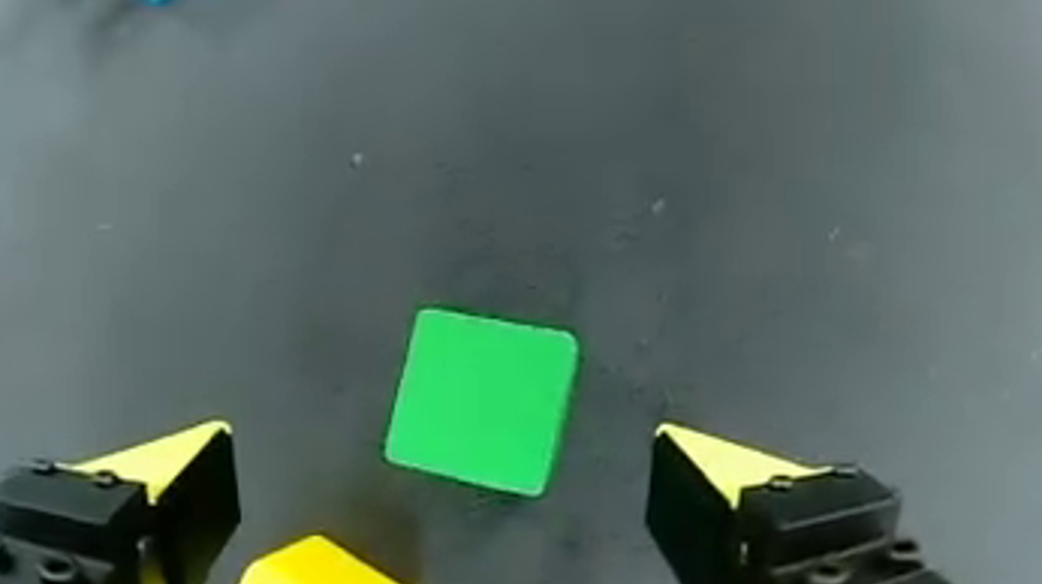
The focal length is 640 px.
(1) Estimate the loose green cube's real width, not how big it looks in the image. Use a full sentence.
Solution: To fit around the loose green cube, the fingers should spread 0.031 meters.
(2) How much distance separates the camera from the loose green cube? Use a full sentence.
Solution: Along the camera's viewing axis, the loose green cube is 0.107 meters out.
